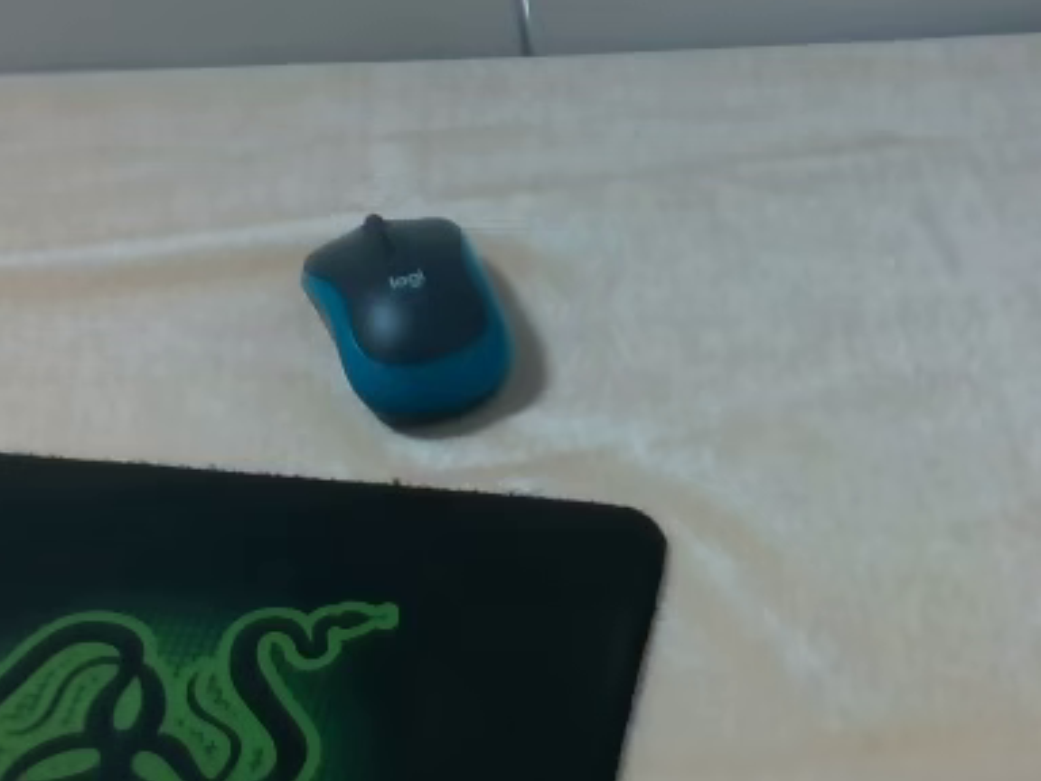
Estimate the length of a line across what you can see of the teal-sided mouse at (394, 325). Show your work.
True size ≈ 5.2 cm
Edge pixels: (340, 351), (487, 281)
Apparent size = √((487 - 340)² + (351 - 281)²) = 163 px
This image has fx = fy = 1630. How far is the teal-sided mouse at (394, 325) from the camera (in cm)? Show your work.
Distance = focal length · true size / apparent size = 1630 · 5.2 / 163 = 52.0 cm
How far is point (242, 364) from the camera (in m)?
0.55
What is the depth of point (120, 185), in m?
0.62
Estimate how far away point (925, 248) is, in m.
0.57
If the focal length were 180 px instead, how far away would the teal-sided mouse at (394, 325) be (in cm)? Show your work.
Distance = focal length · true size / apparent size = 180 · 5.2 / 163 = 5.7 cm
